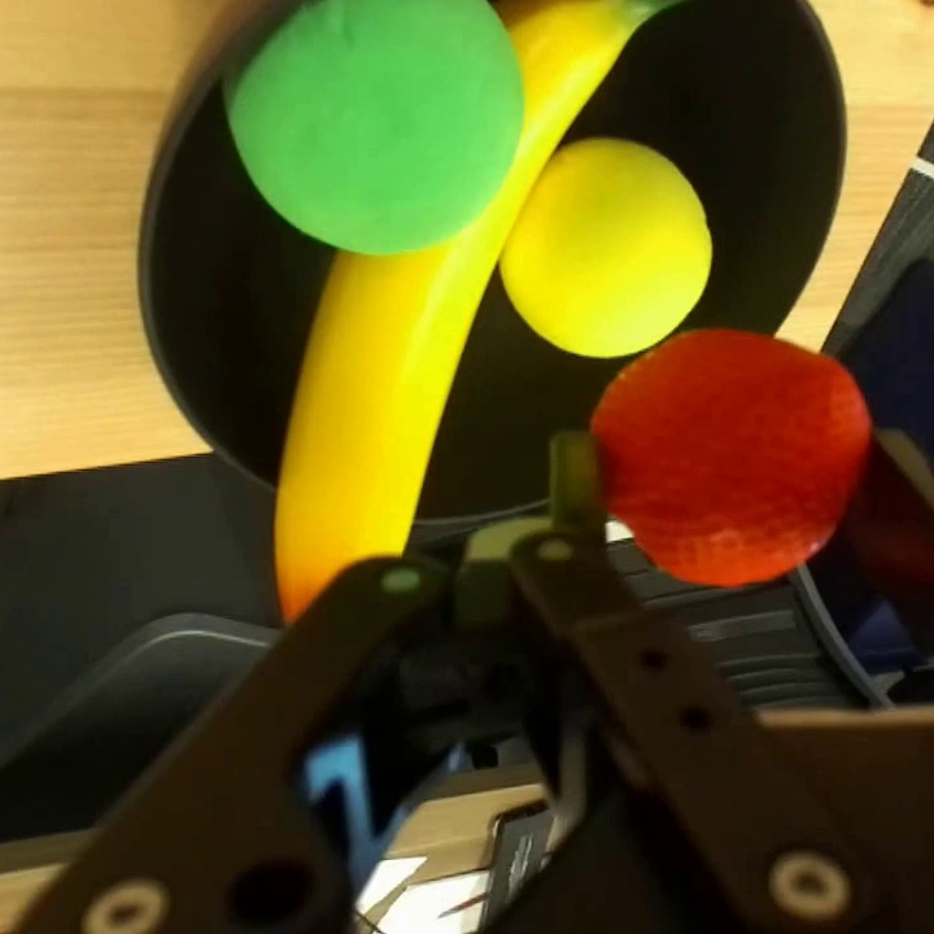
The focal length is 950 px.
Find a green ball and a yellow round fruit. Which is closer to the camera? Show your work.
Green ball: at (375, 95), depth ≈ 18.6 cm
Yellow round fruit: at (606, 257), depth ≈ 23.7 cm
Compare the depths: 18.6 < 23.7
Answer: green ball
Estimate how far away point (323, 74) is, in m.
0.182
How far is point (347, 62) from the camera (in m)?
0.182
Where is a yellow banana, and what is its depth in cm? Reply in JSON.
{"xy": [398, 300], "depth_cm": 22.0}
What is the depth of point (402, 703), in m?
0.114
